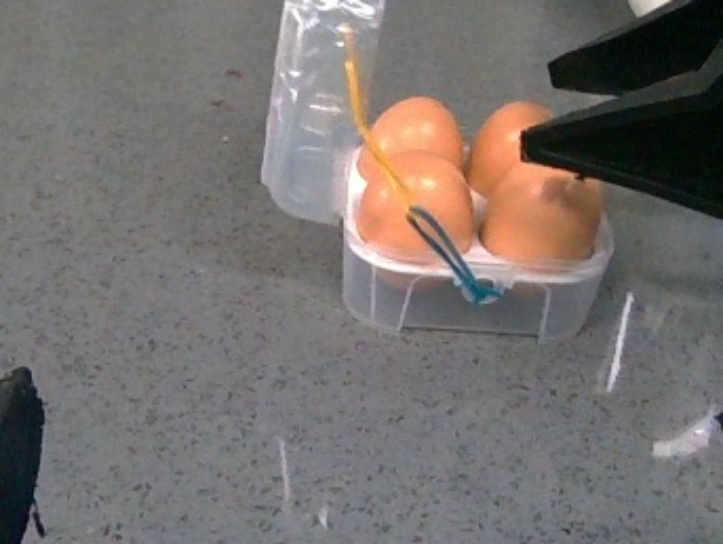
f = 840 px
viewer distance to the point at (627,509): 26.4 centimeters
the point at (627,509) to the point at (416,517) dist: 6.5 centimeters
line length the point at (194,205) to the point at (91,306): 8.2 centimeters
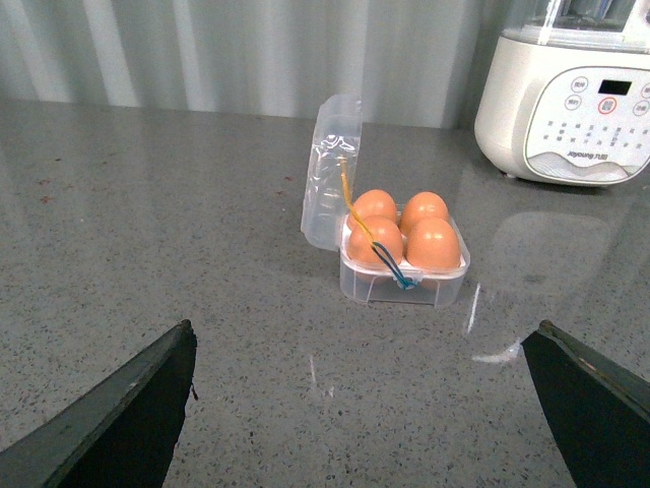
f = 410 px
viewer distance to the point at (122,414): 6.8 centimeters
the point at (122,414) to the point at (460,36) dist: 76.9 centimeters
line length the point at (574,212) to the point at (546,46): 19.3 centimeters
